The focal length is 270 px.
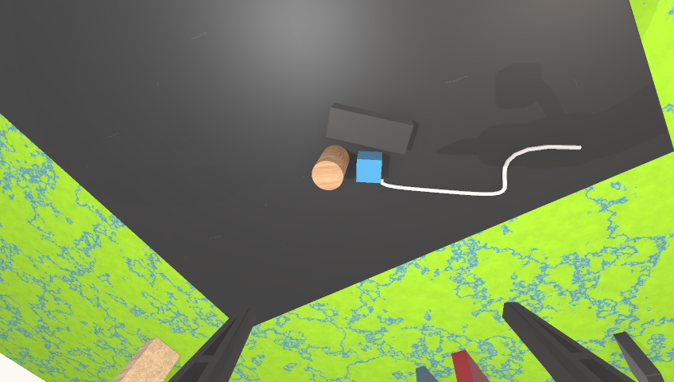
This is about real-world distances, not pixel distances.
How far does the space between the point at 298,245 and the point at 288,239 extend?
0.02 meters

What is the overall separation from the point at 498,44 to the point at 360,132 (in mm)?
184

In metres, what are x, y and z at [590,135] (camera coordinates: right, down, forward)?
(0.315, -0.068, 0.340)

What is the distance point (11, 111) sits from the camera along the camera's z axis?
0.46 meters

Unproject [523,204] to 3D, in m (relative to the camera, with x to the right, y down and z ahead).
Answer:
(0.268, 0.019, 0.393)

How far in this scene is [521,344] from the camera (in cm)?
157.2

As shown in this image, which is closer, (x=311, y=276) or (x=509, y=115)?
(x=509, y=115)

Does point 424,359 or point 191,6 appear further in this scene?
point 424,359

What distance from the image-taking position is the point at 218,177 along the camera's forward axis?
0.46 m

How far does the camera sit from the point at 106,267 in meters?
1.87

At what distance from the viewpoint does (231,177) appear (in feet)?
1.49

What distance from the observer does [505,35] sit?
1.010ft

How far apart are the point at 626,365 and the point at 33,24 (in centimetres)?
262.1

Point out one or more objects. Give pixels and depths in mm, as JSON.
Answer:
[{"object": "cylinder", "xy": [331, 168], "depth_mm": 346}, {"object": "cube", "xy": [369, 166], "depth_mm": 369}, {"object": "block", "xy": [369, 128], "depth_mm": 347}]

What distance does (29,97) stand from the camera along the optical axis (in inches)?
17.54

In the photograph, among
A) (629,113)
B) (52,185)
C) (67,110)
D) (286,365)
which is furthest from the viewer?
(286,365)

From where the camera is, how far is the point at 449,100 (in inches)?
13.68

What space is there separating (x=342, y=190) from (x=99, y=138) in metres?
0.42
